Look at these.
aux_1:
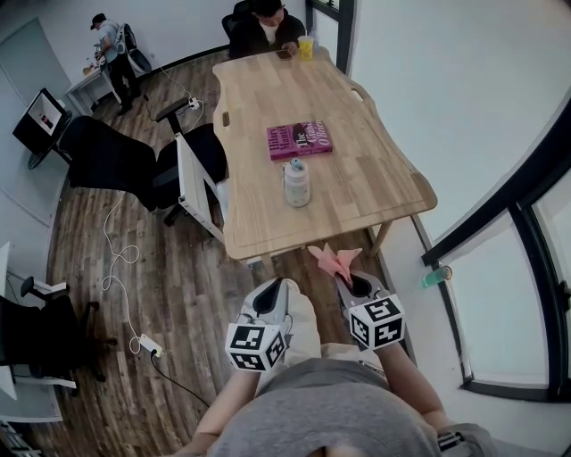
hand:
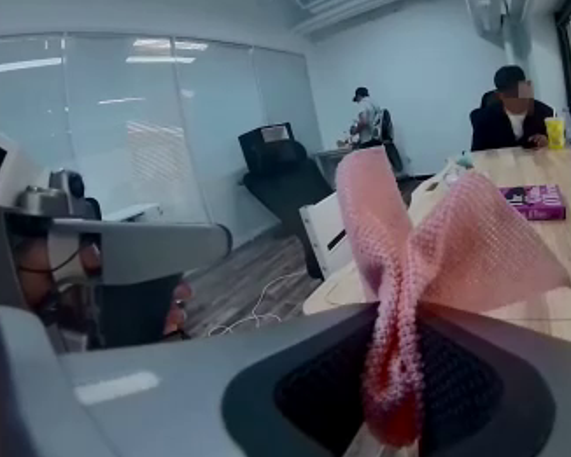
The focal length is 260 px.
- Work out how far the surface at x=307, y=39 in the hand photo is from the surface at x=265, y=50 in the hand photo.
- about 0.99 m
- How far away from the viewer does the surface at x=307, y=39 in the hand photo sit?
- about 3.70 m
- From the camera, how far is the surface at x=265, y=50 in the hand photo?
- about 3.24 m
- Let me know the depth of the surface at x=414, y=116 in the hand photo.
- about 3.11 m
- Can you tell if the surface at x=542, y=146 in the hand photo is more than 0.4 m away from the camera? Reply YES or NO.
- YES
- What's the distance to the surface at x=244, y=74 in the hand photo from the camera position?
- about 3.08 m
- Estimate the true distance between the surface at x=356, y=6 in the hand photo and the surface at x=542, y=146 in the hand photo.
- about 3.24 m
